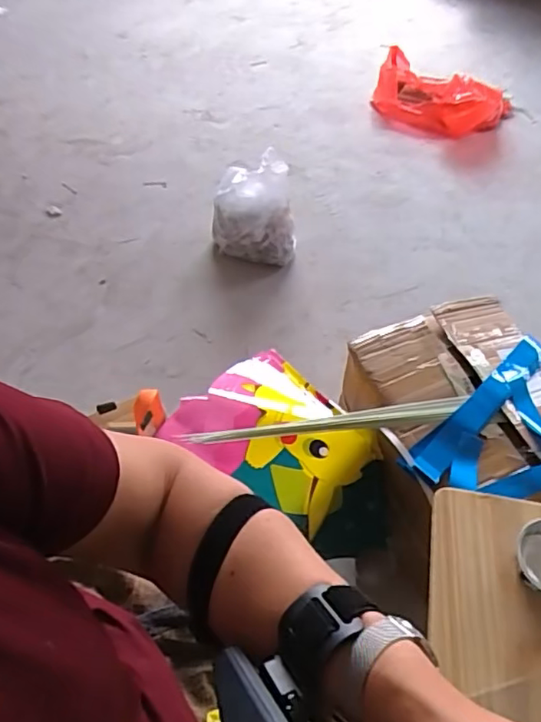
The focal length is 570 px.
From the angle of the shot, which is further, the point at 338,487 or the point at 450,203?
the point at 450,203

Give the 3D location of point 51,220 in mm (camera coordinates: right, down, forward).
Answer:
(-701, -453, 1869)

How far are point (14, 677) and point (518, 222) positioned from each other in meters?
1.91

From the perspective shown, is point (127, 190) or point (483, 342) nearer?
point (483, 342)

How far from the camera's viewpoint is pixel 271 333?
1.63 metres

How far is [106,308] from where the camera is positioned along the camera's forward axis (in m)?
1.63

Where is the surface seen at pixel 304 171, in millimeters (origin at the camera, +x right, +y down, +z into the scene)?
(119, -665, 1999)

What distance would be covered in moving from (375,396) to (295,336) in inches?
24.34

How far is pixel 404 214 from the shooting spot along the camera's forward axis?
1.85 meters

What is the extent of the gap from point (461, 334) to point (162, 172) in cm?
131.6

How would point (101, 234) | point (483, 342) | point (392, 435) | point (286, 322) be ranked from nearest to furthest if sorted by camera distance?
1. point (392, 435)
2. point (483, 342)
3. point (286, 322)
4. point (101, 234)

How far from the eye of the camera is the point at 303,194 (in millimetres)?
1931

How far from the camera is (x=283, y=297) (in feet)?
5.47

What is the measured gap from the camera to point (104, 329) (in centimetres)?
161.0

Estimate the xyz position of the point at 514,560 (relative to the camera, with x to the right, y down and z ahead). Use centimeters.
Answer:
(28.0, 22.8, 64.7)

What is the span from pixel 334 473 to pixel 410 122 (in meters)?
1.76

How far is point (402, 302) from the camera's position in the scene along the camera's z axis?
5.282ft

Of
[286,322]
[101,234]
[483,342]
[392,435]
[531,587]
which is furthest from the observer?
[101,234]

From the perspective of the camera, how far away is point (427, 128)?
88.20 inches

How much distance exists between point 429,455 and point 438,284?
33.96 inches

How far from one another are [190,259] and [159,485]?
1.48 metres

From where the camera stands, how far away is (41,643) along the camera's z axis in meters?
0.27

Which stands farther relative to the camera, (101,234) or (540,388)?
(101,234)
